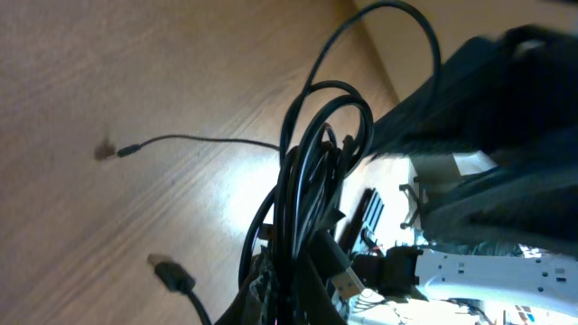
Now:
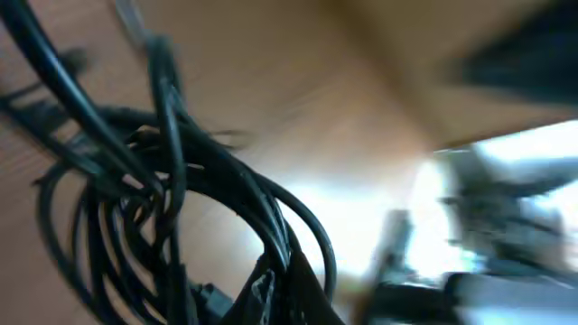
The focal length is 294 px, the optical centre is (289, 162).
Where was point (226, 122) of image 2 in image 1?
[202, 95]
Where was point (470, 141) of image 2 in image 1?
hidden
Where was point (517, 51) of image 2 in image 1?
moved
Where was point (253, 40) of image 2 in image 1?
[231, 17]
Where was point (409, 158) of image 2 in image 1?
hidden
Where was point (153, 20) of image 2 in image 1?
out of view
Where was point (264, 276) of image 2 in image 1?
on the gripper
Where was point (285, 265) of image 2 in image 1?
on the gripper
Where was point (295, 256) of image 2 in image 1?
on the gripper
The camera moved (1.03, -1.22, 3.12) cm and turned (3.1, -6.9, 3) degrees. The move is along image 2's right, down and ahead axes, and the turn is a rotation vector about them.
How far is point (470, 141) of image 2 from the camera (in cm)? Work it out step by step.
In image 1: hidden, so can't triangulate
Estimated depth: about 83.3 cm
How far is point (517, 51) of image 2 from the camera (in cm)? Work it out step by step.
In image 1: it moved, so can't triangulate
Estimated depth: about 18.3 cm
